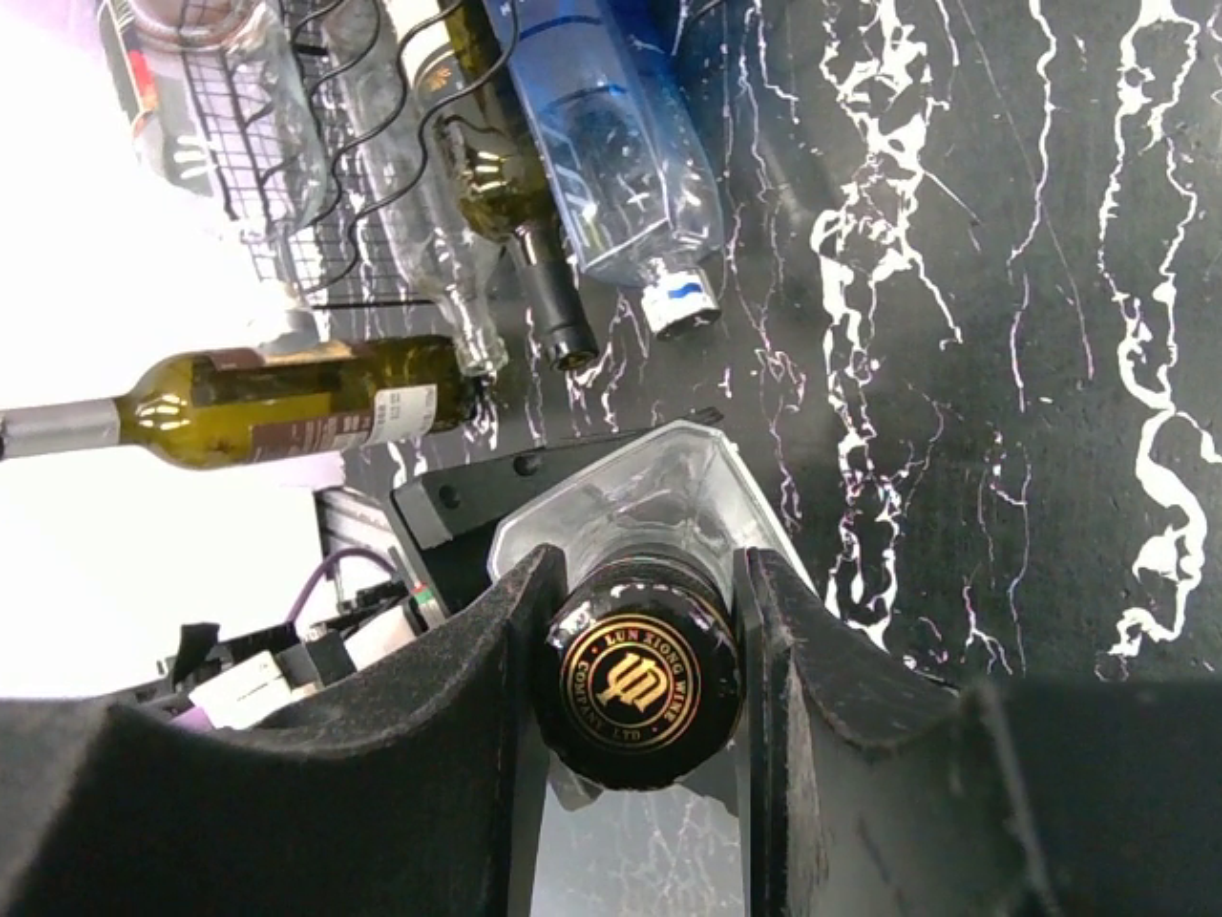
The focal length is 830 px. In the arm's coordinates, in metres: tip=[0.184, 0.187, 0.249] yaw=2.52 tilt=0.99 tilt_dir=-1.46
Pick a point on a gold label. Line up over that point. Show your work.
Gold label: at (632, 679)
Where the gripper would land: (1112, 421)
Gap right in the image: about 0.028 m, after correcting for the viewing angle (in raw pixels, the point is left of the landing spot)
Gap up in the image: about -0.002 m
Image right, in the arm's axes = (cos(yaw), sin(yaw)) = (cos(2.52), sin(2.52)) = (-0.813, 0.582)
Image up, in the arm's axes = (-sin(yaw), cos(yaw)) = (-0.582, -0.813)
Move = gap right * image right + gap up * image up = 0.028 * (-0.813, 0.582) + (-0.002) * (-0.582, -0.813) = (-0.022, 0.018) m
Goal = tip + move = (0.184, 0.187) + (-0.022, 0.018) = (0.162, 0.205) m
Distance to move = sqrt((-0.022)^2 + 0.018^2) = 0.028 m
Lined up before the move (within 0.02 m)? 0.028 >= 0.02, so no
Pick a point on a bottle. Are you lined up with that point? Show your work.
Bottle: at (222, 409)
Where the gripper would land: (1112, 421)
Gap right in the image: about -0.440 m
Gap up in the image: about -0.018 m
Image right, in the arm's axes = (cos(yaw), sin(yaw)) = (cos(2.52), sin(2.52)) = (-0.813, 0.582)
Image up, in the arm's axes = (-sin(yaw), cos(yaw)) = (-0.582, -0.813)
Move = gap right * image right + gap up * image up = -0.440 * (-0.813, 0.582) + (-0.018) * (-0.582, -0.813) = (0.368, -0.241) m
Goal = tip + move = (0.184, 0.187) + (0.368, -0.241) = (0.552, -0.054) m
Distance to move = sqrt(0.368^2 + (-0.241)^2) = 0.440 m
Lined up (within 0.02 m)? 0.440 >= 0.02, so no
